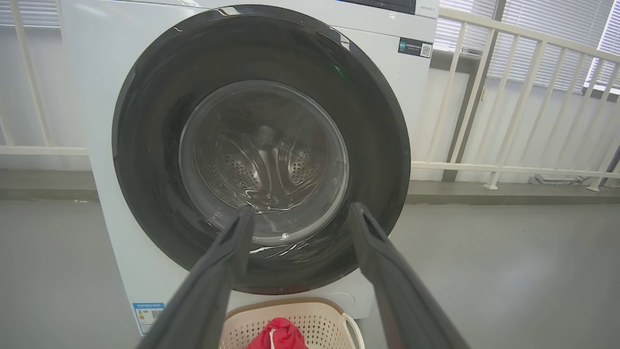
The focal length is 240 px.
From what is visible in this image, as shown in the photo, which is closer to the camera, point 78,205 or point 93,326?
point 93,326

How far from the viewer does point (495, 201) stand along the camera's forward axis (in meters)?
1.64

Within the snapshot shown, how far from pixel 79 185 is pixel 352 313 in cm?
153.5

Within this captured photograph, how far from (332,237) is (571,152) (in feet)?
8.09

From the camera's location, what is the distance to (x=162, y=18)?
0.34 metres

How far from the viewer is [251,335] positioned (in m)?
0.55

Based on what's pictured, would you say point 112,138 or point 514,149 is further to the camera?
point 514,149

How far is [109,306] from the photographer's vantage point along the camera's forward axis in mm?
665

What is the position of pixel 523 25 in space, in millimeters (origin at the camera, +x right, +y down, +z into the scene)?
(1354, -1048, 1426)

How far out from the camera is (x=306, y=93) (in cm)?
39.3

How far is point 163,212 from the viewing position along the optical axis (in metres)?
0.42

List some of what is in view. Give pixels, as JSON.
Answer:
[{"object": "glass", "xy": [264, 160]}]

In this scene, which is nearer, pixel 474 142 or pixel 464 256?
pixel 464 256

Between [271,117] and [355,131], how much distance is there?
162 millimetres

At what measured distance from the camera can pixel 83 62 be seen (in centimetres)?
34.3

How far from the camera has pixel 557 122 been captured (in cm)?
167.3

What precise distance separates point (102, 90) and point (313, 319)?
0.63 m

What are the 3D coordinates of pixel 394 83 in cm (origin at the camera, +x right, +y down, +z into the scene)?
(15.4, -19.6, 43.7)
